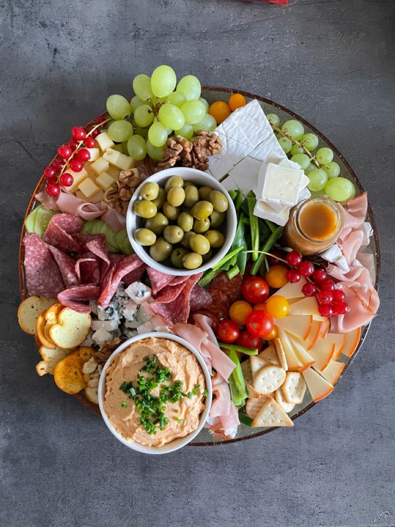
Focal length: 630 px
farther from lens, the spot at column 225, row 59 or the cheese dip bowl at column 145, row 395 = spot at column 225, row 59
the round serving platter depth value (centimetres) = 65.0
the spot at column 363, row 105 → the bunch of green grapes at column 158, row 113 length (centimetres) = 25.8
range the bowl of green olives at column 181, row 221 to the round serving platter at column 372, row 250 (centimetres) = 20.8
